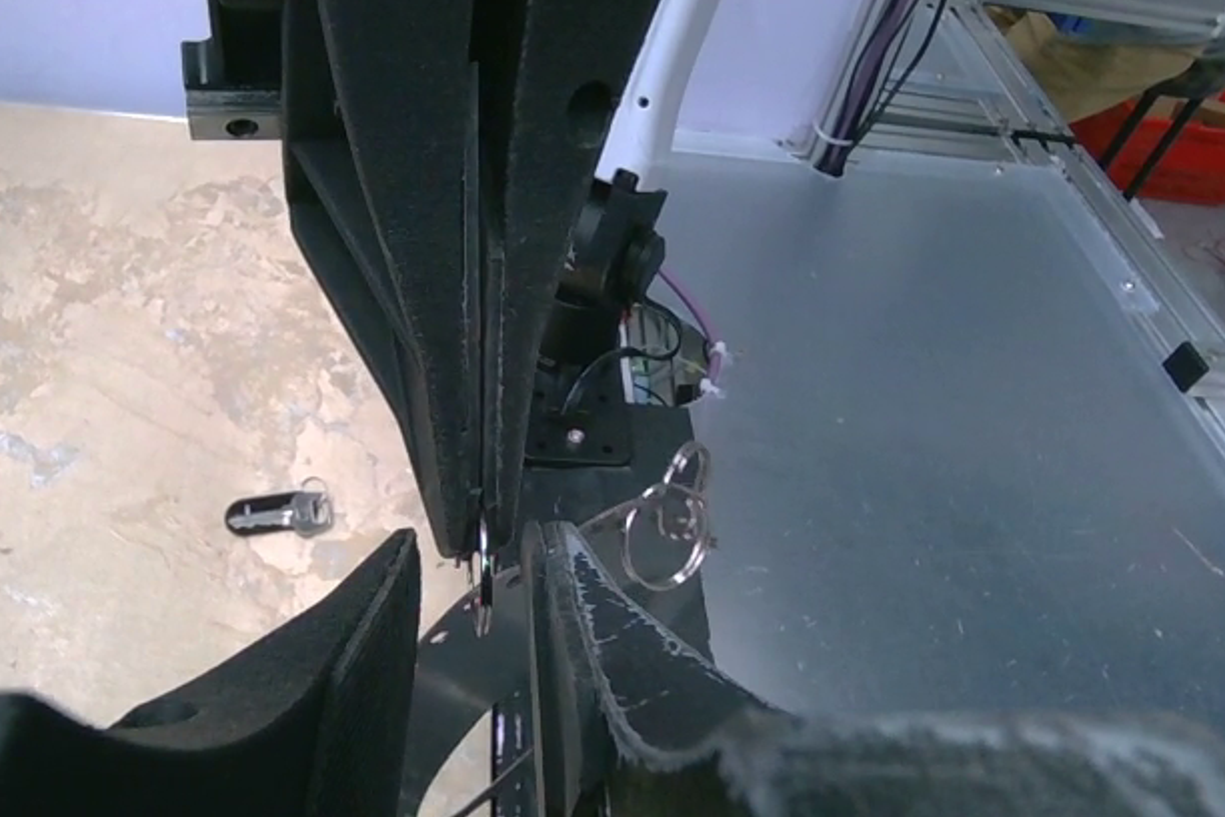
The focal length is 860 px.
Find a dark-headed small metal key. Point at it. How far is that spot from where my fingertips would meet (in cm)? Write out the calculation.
Where the fingertips would meet: at (485, 537), depth ≈ 14.8 cm
Dark-headed small metal key: at (297, 509), depth ≈ 47.1 cm
Forward = object depth - fingertip depth = 47.1 - 14.8 = 32.3 cm
Right of the fingertips ≈ -12.1 cm
Down from the fingertips ≈ 3.8 cm
Total distance = sqrt(forward^2 + right^2 + down^2) = sqrt(32.3^2 + (-12.1)^2 + 3.8^2) = 34.7 cm
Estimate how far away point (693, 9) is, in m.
0.424
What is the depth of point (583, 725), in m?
0.077
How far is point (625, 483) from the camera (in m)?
0.509
